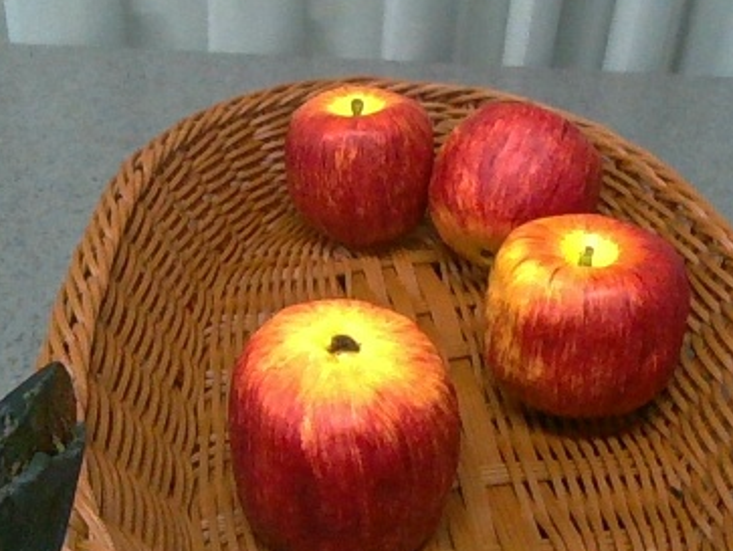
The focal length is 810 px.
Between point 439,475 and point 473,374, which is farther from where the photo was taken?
point 473,374

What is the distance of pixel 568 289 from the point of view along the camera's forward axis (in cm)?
26.3

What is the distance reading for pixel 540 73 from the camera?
2.103ft

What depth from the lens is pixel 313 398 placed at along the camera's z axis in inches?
8.45

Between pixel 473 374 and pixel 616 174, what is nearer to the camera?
pixel 473 374

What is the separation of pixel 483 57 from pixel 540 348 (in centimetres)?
45.9

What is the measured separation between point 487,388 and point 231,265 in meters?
0.130

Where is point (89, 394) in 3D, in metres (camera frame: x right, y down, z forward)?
(-0.077, 0.033, 0.225)

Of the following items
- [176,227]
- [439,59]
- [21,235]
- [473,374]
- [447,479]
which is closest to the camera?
[447,479]

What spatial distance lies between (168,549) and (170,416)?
0.060 meters

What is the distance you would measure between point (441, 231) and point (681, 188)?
0.101 metres

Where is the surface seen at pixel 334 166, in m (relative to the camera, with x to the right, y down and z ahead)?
(-0.014, -0.046, 0.339)

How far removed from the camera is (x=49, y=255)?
389mm

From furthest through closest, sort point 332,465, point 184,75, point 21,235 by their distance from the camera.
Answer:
1. point 184,75
2. point 21,235
3. point 332,465

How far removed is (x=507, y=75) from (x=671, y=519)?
44.1cm

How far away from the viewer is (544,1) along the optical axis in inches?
24.74

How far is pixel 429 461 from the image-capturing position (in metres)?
0.224

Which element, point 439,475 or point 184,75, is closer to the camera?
point 439,475

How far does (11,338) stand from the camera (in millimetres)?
338

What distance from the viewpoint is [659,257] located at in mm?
273

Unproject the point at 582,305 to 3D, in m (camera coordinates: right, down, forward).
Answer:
(0.068, 0.009, 0.260)

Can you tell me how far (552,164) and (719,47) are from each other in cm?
43.1

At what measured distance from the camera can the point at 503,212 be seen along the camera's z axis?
32.2cm
